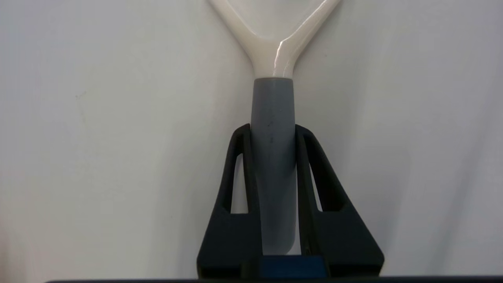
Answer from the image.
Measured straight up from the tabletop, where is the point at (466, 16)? 0.000 m
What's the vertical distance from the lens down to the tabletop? 0.128 m
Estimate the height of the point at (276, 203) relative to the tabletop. 0.022 m
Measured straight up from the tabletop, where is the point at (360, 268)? 0.071 m
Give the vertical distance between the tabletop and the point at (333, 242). 0.065 m
